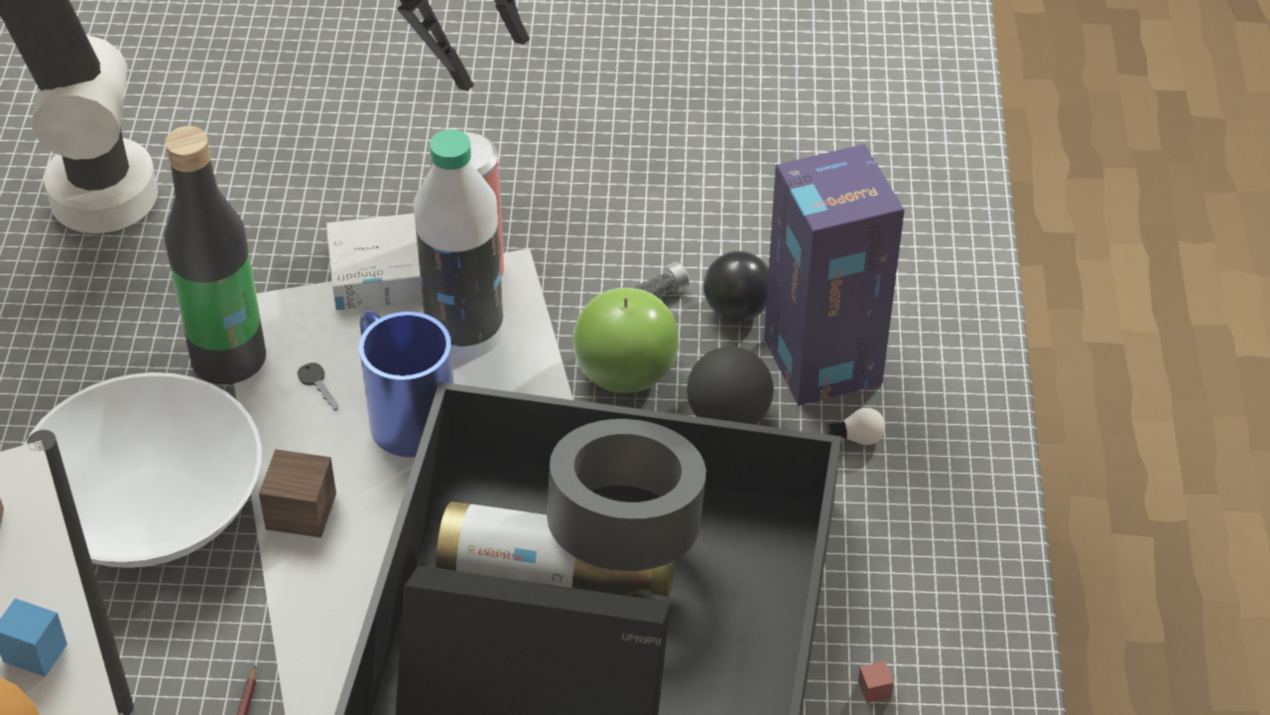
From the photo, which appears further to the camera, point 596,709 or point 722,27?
point 722,27

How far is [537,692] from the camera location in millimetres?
1513

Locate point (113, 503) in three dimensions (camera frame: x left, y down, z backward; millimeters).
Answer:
(391, 110, -1687)

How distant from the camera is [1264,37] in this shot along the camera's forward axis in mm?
3372

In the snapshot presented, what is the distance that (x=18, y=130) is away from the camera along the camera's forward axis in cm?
197.1

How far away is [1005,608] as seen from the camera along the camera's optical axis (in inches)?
64.16

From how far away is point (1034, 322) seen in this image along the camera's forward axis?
297.8 cm

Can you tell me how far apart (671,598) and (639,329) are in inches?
8.47

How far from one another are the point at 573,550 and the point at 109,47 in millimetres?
607

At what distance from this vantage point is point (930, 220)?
1.898m

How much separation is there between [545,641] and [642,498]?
21.7cm

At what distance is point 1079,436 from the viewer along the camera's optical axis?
2.846 m

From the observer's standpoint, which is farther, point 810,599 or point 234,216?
point 234,216

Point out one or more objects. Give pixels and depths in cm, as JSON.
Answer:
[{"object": "bowl", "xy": [155, 465], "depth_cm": 171.2}]

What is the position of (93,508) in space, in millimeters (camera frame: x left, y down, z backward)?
(404, 113, -1683)

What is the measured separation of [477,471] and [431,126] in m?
0.398

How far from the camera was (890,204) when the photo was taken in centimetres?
163.6
